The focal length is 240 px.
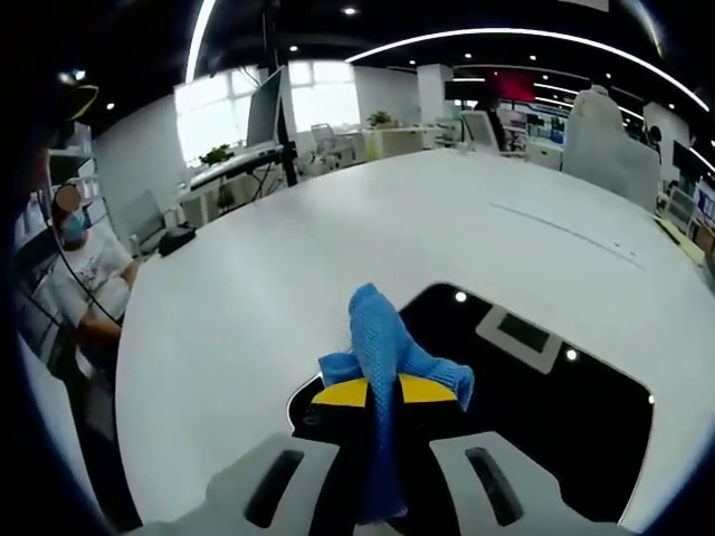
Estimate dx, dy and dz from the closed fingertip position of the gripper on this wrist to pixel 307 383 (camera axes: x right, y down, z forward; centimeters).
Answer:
(-5.1, 1.2, 0.3)

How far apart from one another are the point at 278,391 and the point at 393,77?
270.82 inches

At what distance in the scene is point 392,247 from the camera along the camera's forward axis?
257 mm

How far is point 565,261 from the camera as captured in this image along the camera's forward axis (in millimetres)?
203

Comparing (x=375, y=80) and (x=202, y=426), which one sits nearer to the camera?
(x=202, y=426)

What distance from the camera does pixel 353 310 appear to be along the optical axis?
136mm

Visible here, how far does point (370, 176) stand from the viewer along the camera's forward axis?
53.4 centimetres

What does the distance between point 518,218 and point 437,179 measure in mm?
231

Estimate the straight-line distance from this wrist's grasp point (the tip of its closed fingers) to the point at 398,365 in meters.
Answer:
0.018

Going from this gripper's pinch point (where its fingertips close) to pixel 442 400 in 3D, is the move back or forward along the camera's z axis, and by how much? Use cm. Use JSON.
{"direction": "back", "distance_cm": 5.2}

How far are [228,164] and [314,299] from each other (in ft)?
1.706

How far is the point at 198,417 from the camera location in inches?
4.32

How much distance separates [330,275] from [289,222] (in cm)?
17.7

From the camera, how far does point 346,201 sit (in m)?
0.399

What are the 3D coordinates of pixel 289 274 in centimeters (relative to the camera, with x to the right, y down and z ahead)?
(-8.6, -0.1, 23.7)

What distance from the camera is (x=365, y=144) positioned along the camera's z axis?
3498 millimetres

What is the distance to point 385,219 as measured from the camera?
0.320 metres

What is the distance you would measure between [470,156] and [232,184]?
3186mm

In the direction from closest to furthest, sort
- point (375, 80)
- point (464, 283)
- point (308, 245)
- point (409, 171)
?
point (464, 283) < point (308, 245) < point (409, 171) < point (375, 80)

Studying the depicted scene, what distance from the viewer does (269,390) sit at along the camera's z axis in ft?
0.433

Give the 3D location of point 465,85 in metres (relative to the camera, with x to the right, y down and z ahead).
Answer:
(1.408, -2.861, 2.492)

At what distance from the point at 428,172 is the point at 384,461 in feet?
1.904

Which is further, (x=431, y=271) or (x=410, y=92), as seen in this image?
(x=410, y=92)

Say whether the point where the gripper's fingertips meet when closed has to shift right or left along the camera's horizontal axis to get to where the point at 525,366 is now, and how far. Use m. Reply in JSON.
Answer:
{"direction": "right", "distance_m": 0.086}

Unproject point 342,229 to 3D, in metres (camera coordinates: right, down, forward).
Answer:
(-0.039, -0.060, 0.307)

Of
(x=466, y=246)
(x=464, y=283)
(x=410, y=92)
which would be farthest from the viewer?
(x=410, y=92)
